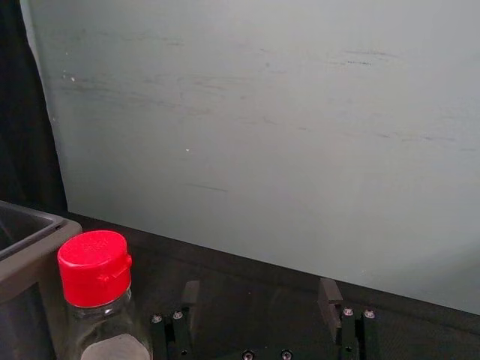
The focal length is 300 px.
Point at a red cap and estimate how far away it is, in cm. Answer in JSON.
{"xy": [94, 259], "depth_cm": 12.5}
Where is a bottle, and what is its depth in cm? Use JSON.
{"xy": [106, 330], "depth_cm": 13.8}
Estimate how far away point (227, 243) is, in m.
0.783
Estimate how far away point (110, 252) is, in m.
0.130
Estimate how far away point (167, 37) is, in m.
0.637
